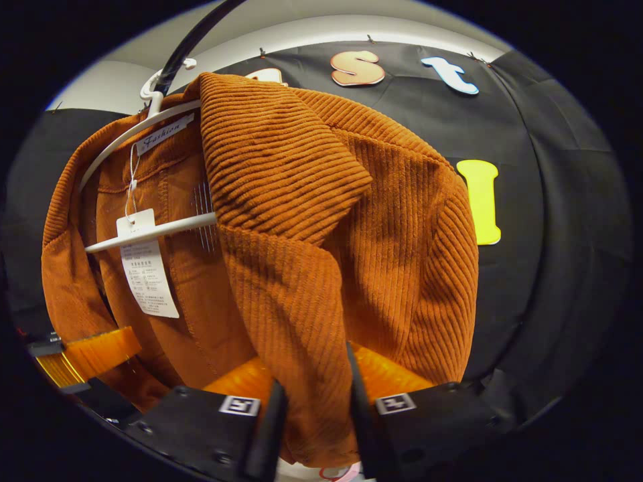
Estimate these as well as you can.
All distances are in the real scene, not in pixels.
* **est. distance pixel (x=182, y=314) to pixel (x=134, y=219):** 8 centimeters
* **est. distance pixel (x=479, y=199) to pixel (x=175, y=301):** 69 centimeters
* **est. distance pixel (x=205, y=356) to pixel (x=190, y=126):** 19 centimeters
* **camera-to-pixel (x=175, y=301) distance:** 12 centimeters
* **deeper of pixel (x=134, y=219) and pixel (x=479, y=199):** Pixel (x=479, y=199)
